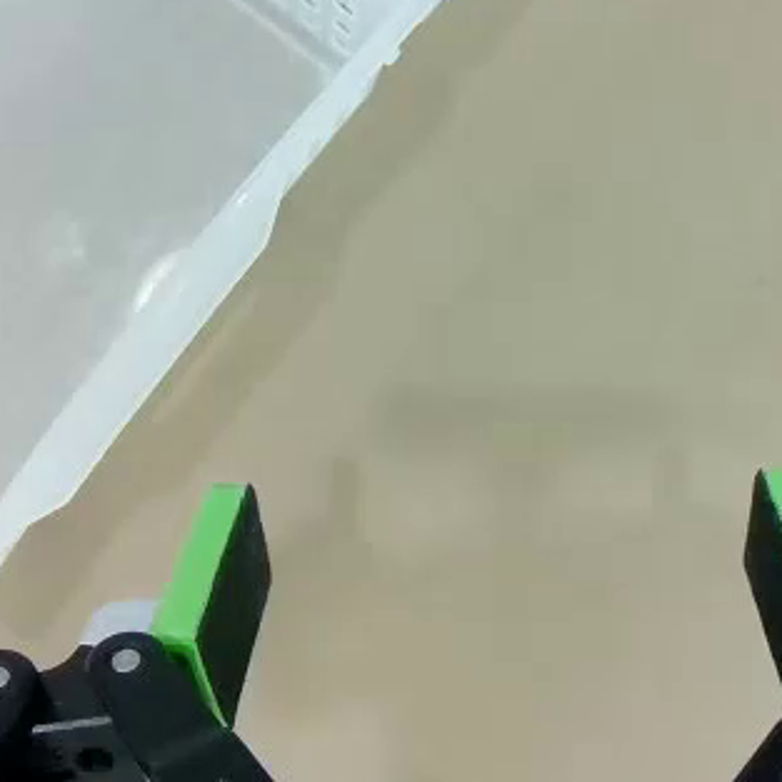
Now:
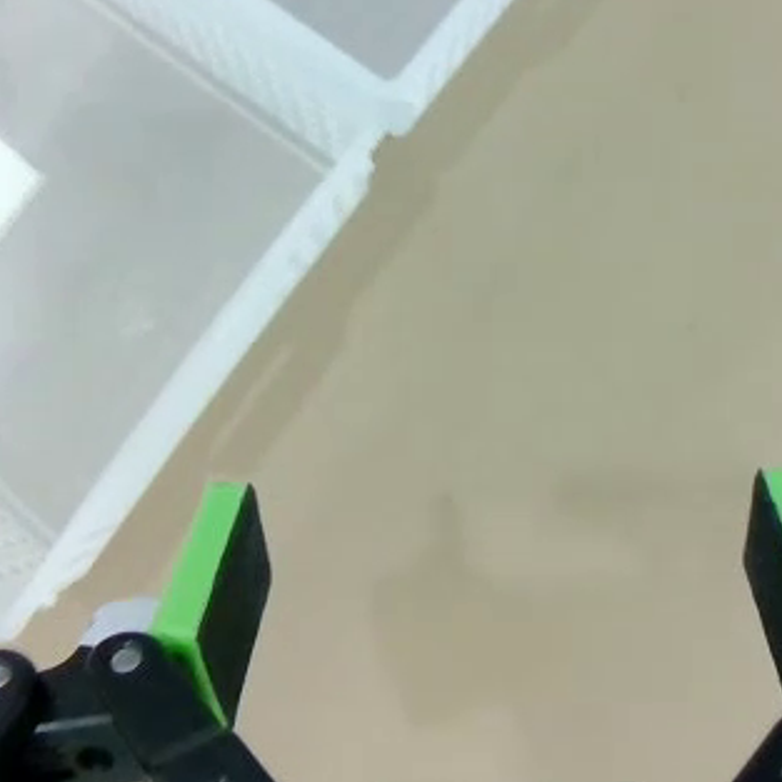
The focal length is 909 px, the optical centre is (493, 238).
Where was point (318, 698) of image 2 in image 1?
[301, 729]
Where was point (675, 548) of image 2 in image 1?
[733, 546]
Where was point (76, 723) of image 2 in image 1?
on the gripper
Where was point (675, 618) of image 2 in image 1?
[729, 628]
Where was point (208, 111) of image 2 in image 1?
out of view
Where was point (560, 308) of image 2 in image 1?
[612, 254]
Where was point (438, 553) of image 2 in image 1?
[454, 554]
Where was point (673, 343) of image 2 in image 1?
[740, 302]
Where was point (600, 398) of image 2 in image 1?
[656, 366]
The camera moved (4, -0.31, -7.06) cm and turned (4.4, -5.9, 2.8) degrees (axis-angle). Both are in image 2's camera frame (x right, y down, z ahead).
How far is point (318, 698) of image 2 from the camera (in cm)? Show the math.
In image 1: (301, 729)
Lens distortion: too large to triangulate
Depth ~ 30.6 cm
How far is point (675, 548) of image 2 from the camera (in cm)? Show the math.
In image 1: (733, 546)
Lens distortion: too large to triangulate
Depth ~ 32.3 cm
